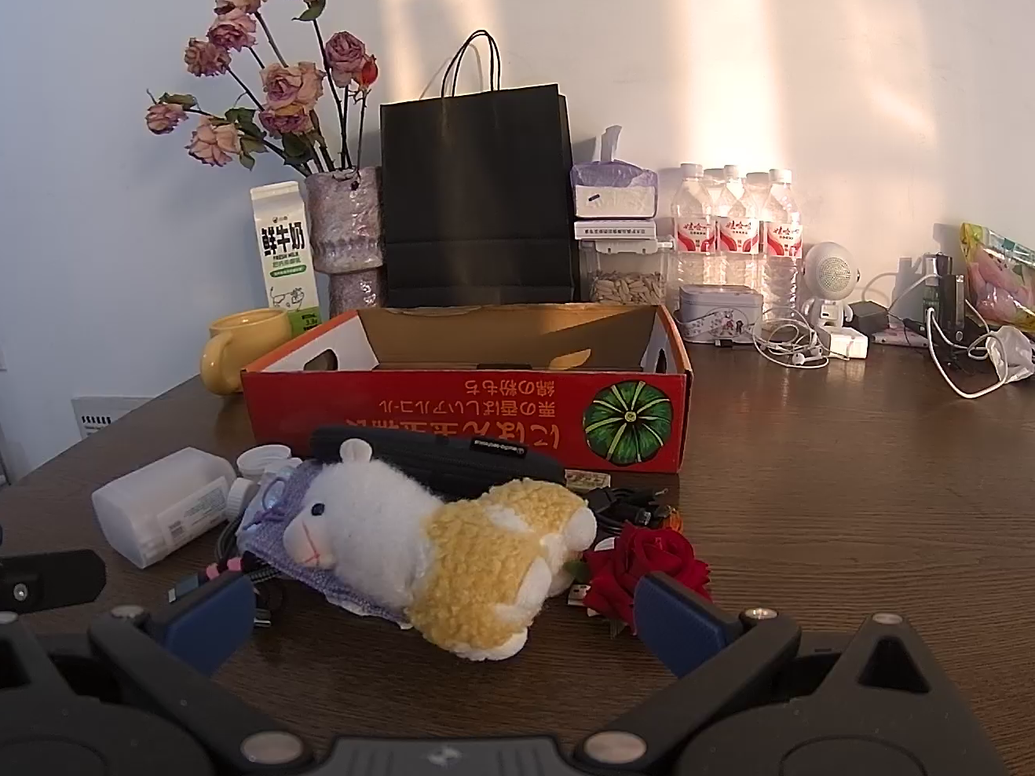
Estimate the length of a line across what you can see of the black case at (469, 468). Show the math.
Actual size ≈ 14.8 cm
Edge pixels: (307, 453), (565, 478)
Size in the image = √((565 - 307)² + (478 - 453)²) = 259 px
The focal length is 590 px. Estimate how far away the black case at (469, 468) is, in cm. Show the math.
Depth = focal length × actual size / size in the image = 590 × 14.8 / 259 = 33.7 cm
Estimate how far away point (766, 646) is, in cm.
7.5
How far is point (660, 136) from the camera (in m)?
0.698
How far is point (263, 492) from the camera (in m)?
0.297
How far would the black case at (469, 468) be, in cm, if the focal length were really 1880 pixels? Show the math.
Depth = focal length × actual size / size in the image = 1880 × 14.8 / 259 = 107.4 cm
